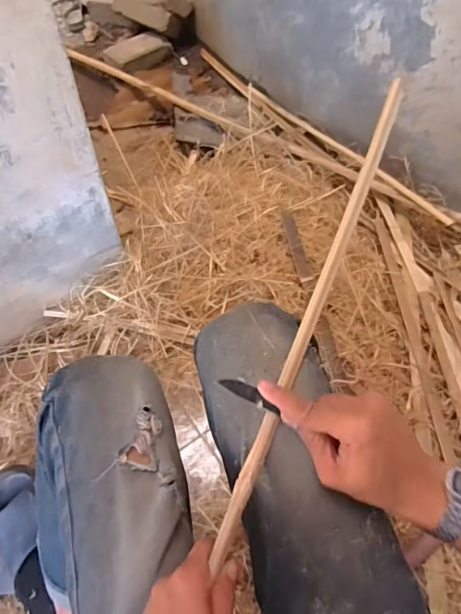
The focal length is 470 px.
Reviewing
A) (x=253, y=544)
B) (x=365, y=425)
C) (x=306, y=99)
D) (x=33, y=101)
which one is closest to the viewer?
(x=365, y=425)

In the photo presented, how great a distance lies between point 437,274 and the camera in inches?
39.66

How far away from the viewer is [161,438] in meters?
0.452

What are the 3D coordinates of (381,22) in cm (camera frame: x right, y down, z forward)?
(32.5, -61.5, 100.9)

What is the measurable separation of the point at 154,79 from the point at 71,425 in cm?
125.3

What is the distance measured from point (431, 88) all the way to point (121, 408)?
3.068ft

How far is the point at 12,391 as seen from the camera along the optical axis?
0.888m

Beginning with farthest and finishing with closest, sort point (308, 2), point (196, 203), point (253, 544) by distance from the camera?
point (308, 2) > point (196, 203) > point (253, 544)

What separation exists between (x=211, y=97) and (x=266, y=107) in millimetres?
161

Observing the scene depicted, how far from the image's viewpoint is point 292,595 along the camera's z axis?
0.422 meters

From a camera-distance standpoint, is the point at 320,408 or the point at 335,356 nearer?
the point at 320,408

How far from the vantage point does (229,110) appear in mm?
1345

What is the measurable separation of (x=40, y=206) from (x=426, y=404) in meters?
0.771

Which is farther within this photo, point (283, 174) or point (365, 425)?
point (283, 174)

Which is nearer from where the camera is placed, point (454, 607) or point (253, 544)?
point (253, 544)

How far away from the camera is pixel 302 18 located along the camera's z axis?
116.9cm

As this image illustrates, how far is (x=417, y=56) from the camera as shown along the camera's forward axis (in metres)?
0.969

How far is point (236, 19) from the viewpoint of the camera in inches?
53.52

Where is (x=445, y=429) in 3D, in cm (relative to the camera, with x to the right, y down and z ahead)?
(39.4, 22.6, 85.8)

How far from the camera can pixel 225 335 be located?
0.459 meters

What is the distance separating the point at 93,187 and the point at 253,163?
1.590 feet

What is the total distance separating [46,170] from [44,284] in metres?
0.254

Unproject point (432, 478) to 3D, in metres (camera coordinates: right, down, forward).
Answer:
(0.165, 0.141, 0.383)
